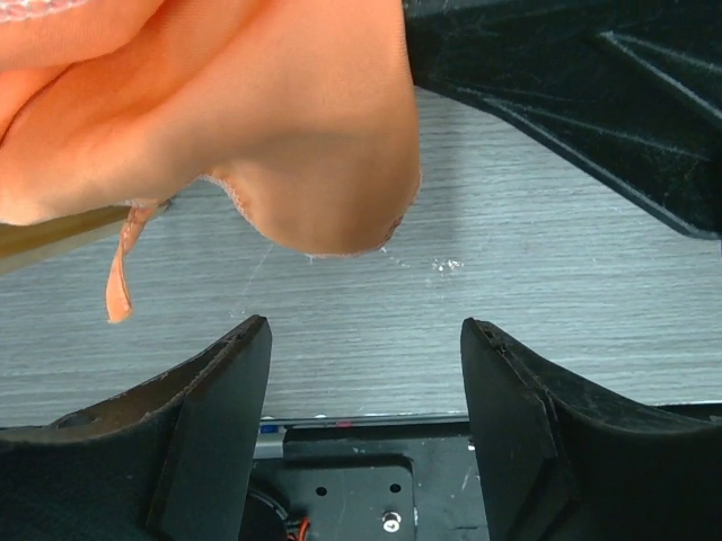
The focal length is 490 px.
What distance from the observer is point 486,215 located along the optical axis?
226 millimetres

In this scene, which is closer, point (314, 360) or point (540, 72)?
point (540, 72)

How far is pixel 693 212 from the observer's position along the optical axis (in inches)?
3.71

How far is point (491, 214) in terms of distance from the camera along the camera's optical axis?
8.89 inches

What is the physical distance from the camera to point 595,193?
8.69 inches

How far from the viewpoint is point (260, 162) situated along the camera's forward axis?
0.099 meters

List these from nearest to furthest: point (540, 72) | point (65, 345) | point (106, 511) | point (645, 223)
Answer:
point (106, 511)
point (540, 72)
point (645, 223)
point (65, 345)

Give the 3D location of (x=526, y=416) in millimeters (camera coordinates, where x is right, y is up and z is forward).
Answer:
(31, -28, 90)

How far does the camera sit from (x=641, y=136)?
92 mm

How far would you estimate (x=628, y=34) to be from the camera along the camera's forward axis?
70mm

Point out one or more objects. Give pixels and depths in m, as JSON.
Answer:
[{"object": "orange ruffle", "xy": [275, 124], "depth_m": 0.089}]

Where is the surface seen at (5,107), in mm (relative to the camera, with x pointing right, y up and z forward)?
(-74, 34, 103)

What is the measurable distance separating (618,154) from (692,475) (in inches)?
2.53

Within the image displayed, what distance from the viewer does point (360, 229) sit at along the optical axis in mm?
109

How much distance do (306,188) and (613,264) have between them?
186 millimetres

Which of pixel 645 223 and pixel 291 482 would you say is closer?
pixel 645 223

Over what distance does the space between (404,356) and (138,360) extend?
0.138 m

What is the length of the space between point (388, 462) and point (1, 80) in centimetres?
23.5
